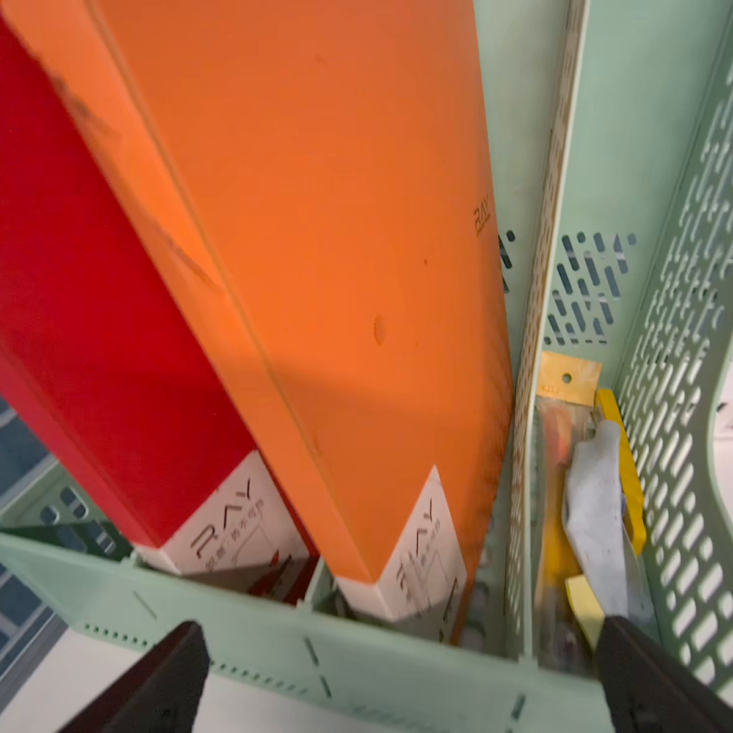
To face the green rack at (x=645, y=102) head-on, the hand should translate 143 mm to the right and 122 mm up.
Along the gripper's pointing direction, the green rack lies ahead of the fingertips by 225 mm.
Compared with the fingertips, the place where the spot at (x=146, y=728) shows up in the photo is lower.
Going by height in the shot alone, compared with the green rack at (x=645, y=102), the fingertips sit lower.
